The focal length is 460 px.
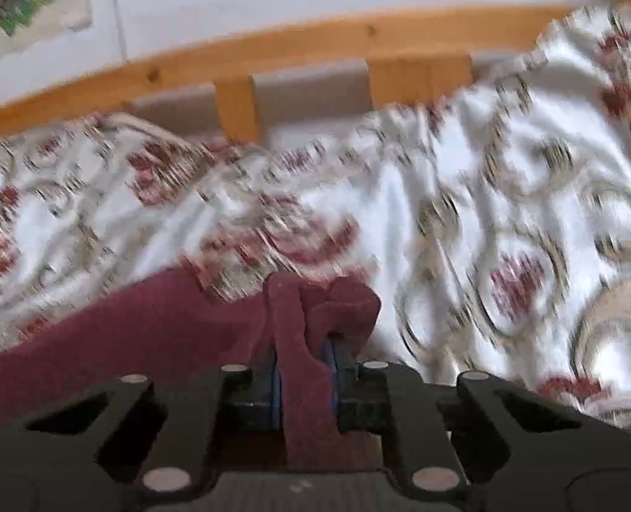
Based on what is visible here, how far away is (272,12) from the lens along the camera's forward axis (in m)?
0.54

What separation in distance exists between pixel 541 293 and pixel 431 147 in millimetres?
171

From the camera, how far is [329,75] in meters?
0.52

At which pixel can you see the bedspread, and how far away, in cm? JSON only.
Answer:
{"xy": [545, 227], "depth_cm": 24.8}

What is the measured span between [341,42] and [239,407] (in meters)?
0.48

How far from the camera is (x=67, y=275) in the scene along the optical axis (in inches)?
15.56

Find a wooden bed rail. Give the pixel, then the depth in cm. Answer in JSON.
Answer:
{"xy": [298, 46], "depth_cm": 49.0}

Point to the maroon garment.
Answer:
(99, 344)

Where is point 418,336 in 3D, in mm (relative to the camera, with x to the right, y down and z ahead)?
(56, 44, 242)

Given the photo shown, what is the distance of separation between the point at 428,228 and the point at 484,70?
0.918 ft

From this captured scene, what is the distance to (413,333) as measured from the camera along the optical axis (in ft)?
0.81

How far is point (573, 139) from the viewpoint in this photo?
26.5cm

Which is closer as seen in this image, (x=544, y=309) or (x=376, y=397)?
(x=376, y=397)

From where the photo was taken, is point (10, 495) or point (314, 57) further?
point (314, 57)

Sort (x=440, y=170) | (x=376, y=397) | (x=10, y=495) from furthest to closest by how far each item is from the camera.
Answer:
(x=440, y=170)
(x=376, y=397)
(x=10, y=495)

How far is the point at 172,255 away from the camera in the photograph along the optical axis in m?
0.37

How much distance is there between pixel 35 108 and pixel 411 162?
0.59 m

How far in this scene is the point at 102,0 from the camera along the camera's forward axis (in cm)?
56.8

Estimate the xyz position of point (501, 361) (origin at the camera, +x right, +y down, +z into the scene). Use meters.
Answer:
(0.096, 0.055, 0.218)

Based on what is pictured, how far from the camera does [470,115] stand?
0.36m
